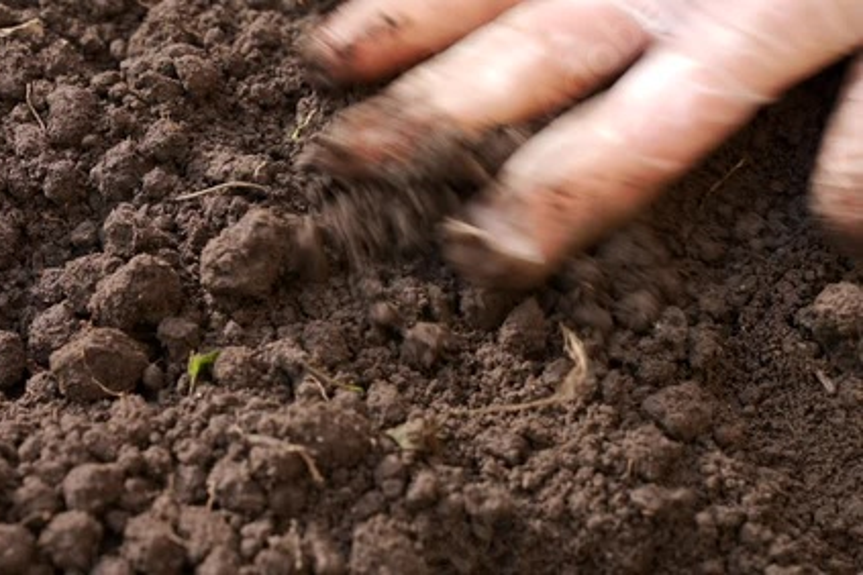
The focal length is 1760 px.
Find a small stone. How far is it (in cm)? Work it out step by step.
Location: (98, 366)
Edge pixels: (54, 374), (145, 355)
Size in the image = √((145 - 54)² + (374 - 355)²) = 93 px
Physical size ≈ 1.6 cm
Depth = focal length × physical size / size in the image = 1760 × 1.6 / 93 = 30.3 cm
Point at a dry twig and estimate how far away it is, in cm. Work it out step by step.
Location: (564, 386)
Edge pixels: (453, 414), (588, 359)
Size in the image = √((588 - 453)² + (414 - 359)²) = 146 px
Physical size ≈ 2.5 cm
Depth = focal length × physical size / size in the image = 1760 × 2.5 / 146 = 30.1 cm
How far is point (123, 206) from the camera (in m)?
0.323
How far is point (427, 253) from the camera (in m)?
0.315
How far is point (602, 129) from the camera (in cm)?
30.9
